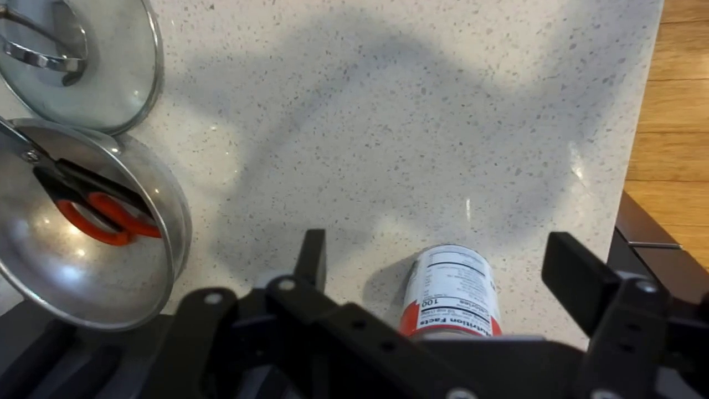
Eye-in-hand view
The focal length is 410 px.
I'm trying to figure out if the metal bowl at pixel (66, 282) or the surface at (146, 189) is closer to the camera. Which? The surface at (146, 189)
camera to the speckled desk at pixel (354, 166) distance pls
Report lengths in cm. Approximately 34.1 cm
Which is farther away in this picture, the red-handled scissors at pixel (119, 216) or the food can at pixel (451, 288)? The red-handled scissors
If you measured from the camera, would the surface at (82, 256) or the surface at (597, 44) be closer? The surface at (597, 44)
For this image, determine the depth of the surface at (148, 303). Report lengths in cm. Approximately 37.6 cm
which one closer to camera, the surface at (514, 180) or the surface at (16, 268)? The surface at (514, 180)
